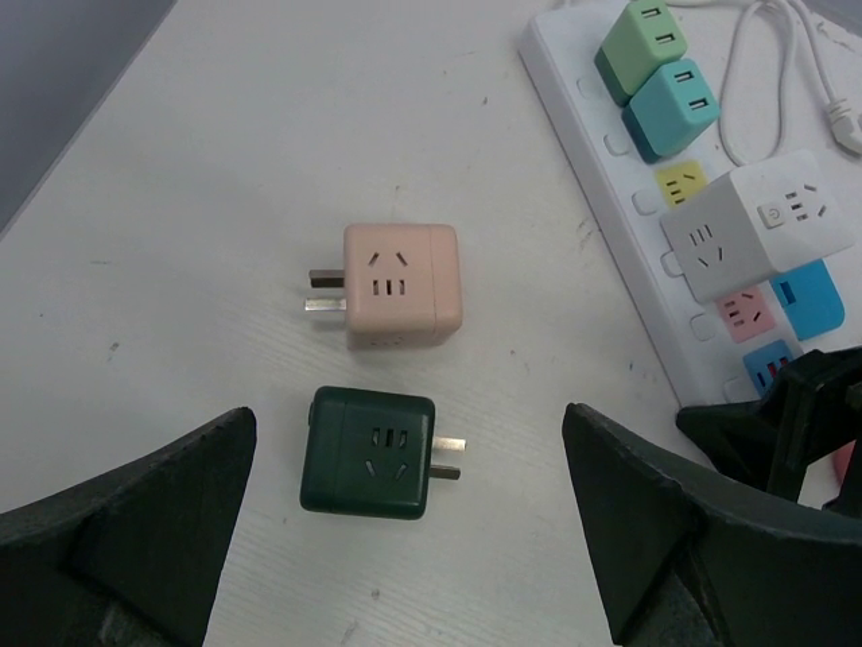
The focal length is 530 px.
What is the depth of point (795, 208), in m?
0.268
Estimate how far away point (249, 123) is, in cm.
31.9
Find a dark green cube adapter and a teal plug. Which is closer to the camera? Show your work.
Dark green cube adapter: at (369, 468), depth ≈ 23.4 cm
Teal plug: at (675, 107), depth ≈ 29.1 cm
Depths: 23.4 < 29.1
Closer: dark green cube adapter
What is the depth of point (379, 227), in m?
0.260
